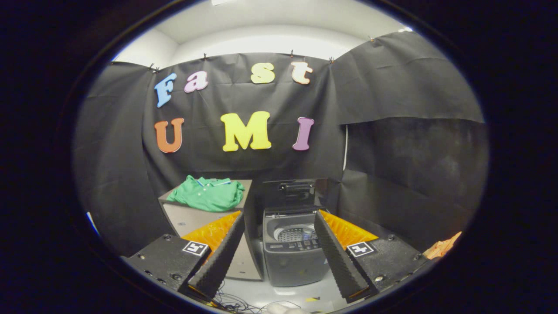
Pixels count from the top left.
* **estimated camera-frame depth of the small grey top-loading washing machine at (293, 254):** 0.440 metres
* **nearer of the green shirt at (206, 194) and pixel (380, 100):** The green shirt at (206, 194)
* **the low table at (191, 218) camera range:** 0.402 metres
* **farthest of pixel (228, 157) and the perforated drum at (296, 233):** Pixel (228, 157)
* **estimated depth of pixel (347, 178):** 1.044 metres
